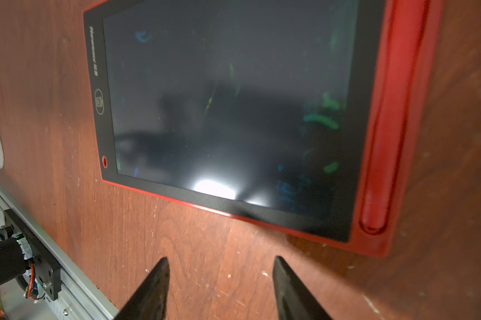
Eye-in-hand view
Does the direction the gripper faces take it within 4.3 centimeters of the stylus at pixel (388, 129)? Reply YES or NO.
NO
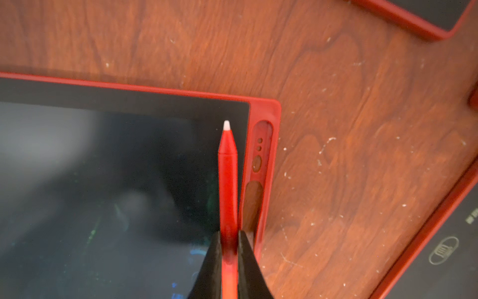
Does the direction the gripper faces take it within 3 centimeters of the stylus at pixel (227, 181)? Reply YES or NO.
NO
